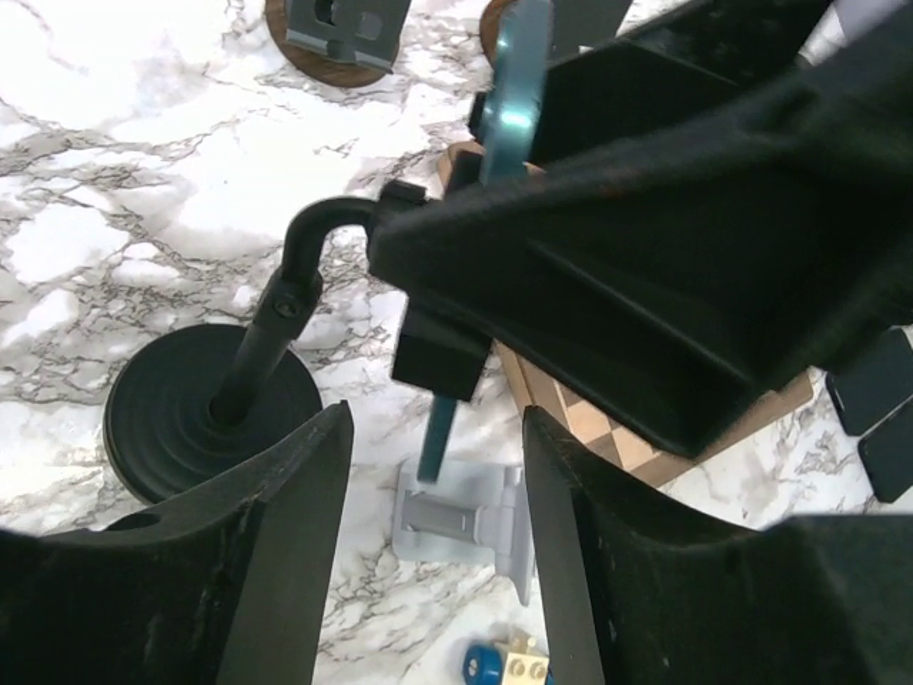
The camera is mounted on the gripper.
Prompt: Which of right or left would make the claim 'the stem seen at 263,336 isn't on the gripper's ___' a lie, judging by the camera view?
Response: Left

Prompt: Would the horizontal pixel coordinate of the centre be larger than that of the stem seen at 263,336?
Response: Yes

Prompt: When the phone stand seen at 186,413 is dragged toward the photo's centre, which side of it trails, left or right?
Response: Left

